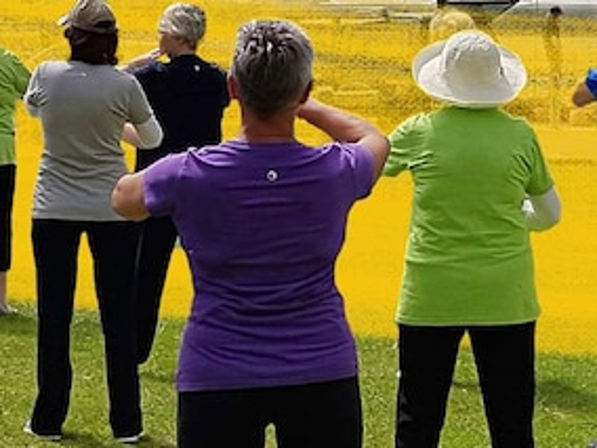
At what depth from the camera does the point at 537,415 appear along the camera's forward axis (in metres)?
8.14

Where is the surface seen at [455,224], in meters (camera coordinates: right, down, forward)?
(0.51, 0.00, 5.70)

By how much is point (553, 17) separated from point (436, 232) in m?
8.09

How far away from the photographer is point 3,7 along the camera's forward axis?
14521mm

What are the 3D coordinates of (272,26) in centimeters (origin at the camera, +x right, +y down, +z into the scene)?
(-7, -49, 431)

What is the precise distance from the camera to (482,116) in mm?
5725

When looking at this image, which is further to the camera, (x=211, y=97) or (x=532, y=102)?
(x=532, y=102)

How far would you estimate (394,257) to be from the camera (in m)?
11.1

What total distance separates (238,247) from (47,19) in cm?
1046

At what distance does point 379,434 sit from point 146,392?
1.34m

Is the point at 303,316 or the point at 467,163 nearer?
the point at 303,316

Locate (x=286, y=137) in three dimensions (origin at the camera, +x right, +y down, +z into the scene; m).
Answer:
(-0.03, -0.21, 4.29)

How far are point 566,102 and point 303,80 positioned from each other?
337 inches

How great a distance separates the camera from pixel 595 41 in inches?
531

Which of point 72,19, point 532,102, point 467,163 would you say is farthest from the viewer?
point 532,102

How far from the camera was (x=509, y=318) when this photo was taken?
566 centimetres

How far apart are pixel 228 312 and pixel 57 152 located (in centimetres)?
323

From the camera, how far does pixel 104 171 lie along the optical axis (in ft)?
23.9

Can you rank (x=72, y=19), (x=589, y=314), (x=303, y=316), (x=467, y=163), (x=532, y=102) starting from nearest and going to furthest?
(x=303, y=316) → (x=467, y=163) → (x=72, y=19) → (x=589, y=314) → (x=532, y=102)

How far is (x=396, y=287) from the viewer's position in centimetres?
1066

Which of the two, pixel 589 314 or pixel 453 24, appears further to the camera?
pixel 453 24

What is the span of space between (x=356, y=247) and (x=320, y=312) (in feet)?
22.8

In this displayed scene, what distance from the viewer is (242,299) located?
13.9 feet
